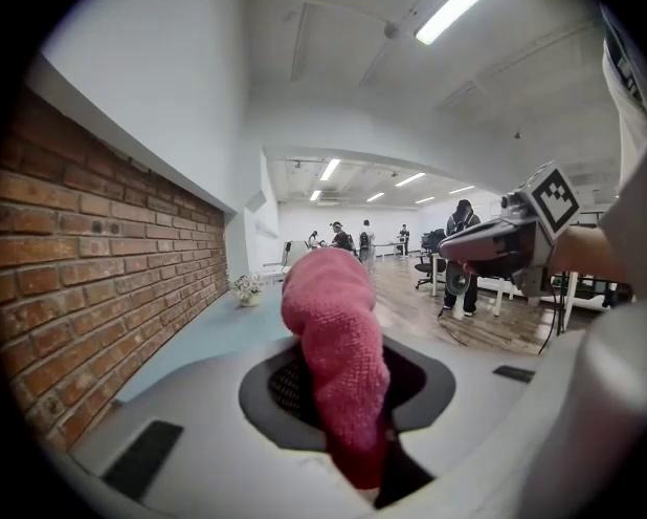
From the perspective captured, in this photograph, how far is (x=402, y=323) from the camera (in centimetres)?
176.2

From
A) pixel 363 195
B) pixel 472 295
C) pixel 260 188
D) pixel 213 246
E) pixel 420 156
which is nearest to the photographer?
pixel 213 246

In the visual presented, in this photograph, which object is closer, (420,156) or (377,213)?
(420,156)

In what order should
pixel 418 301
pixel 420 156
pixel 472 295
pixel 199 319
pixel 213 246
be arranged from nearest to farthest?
pixel 199 319
pixel 213 246
pixel 472 295
pixel 420 156
pixel 418 301

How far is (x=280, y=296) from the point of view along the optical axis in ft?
3.465

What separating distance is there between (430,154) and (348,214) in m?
3.370

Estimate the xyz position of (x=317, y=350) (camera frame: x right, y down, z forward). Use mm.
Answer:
(-3, 43, 69)

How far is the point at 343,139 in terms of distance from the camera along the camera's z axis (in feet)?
4.961

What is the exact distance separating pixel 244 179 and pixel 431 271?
307.1 cm

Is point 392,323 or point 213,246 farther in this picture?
point 392,323

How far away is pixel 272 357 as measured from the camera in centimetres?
7.0

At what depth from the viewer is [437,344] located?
0.212 ft

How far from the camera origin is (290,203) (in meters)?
4.834

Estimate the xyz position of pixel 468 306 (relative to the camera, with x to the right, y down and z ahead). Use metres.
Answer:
(1.868, 0.644, 1.553)

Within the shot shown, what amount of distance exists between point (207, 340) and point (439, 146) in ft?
11.083

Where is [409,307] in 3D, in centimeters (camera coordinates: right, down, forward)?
(128.0, 73.6, 212.5)

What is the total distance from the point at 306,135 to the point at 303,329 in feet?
6.273

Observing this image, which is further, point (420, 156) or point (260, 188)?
point (420, 156)

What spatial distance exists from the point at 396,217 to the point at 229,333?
5.243 m

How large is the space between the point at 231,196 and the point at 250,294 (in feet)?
2.684

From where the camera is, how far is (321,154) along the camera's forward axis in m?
1.631

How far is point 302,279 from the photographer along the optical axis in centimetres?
9.4

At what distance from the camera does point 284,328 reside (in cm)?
63.4
